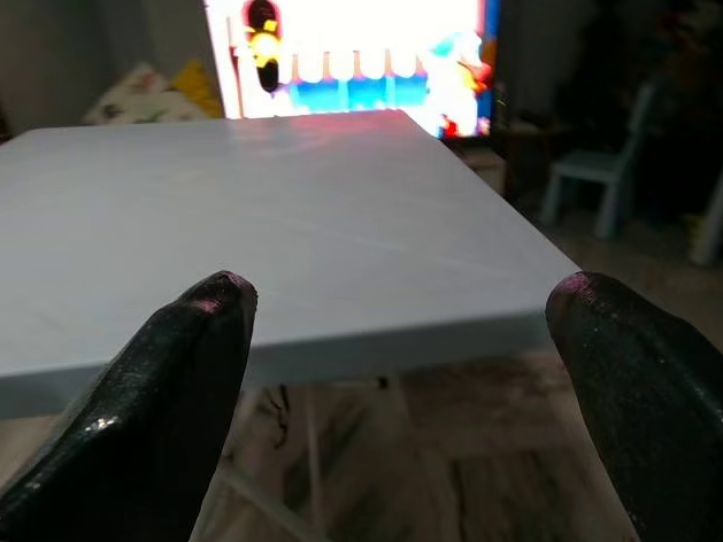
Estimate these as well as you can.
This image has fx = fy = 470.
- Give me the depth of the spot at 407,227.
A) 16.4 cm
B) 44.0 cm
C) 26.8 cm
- B)
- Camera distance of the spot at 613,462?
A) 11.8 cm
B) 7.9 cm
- B)
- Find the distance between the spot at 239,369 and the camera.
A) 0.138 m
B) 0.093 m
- B)
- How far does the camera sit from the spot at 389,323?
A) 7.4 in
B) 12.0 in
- B)
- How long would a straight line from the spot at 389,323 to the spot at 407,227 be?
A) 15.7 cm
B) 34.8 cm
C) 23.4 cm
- A)
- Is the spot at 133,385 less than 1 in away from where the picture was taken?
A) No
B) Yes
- A)
